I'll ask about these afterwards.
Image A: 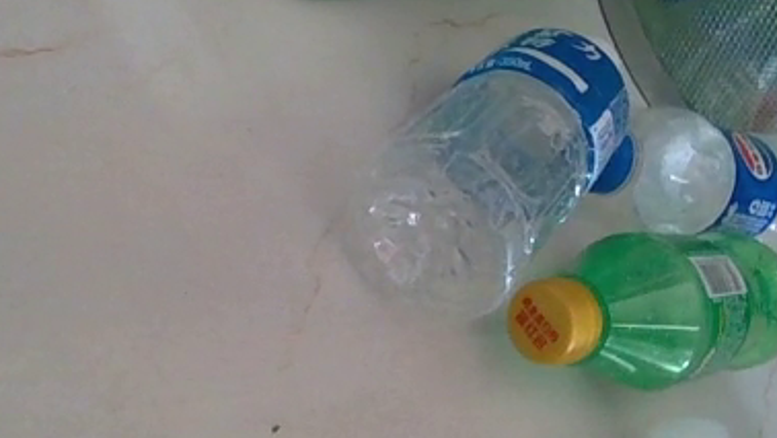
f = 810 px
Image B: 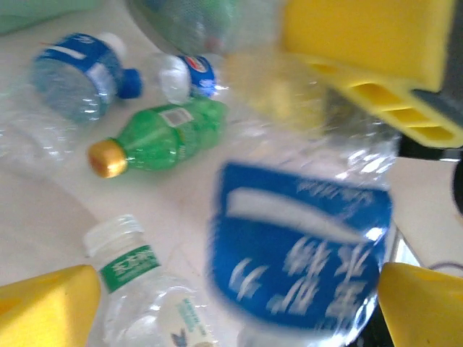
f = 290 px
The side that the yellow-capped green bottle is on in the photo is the left.
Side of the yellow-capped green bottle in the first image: right.
